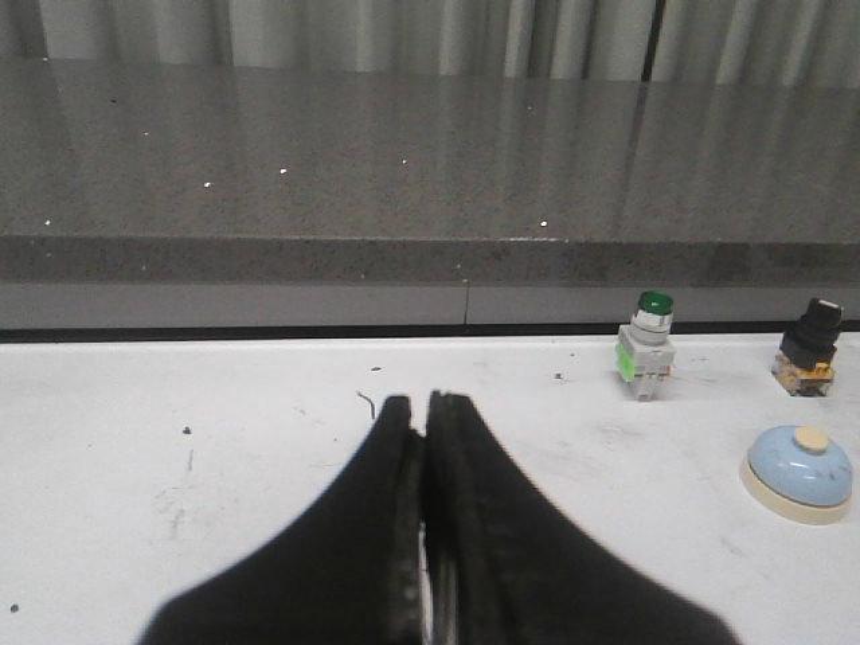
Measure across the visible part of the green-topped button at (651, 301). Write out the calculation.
Physical span ≈ 2.2 cm
Endpoints: (640, 299), (671, 306)
Span in pixels = √((671 - 640)² + (306 - 299)²) = 32 px
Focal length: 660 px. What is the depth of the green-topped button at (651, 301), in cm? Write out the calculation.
Distance from the camera = focal length × physical span / span in pixels = 660 × 2.2 / 32 = 45.4 cm
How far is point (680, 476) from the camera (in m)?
0.436
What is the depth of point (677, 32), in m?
1.089
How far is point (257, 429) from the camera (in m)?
0.455
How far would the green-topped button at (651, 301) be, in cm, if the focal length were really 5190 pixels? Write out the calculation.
Distance from the camera = focal length × physical span / span in pixels = 5190 × 2.2 / 32 = 356.8 cm
